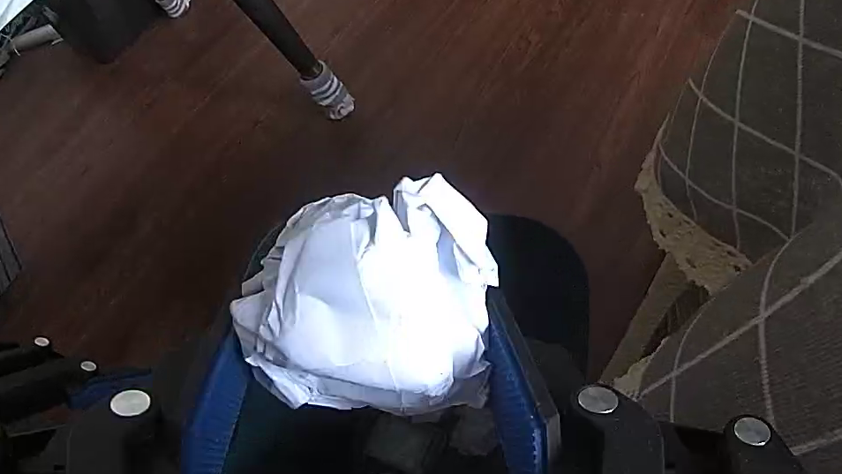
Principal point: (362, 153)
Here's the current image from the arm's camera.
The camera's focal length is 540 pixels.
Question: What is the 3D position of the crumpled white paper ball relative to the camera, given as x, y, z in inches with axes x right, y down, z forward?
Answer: (0.1, 1.0, 3.5)

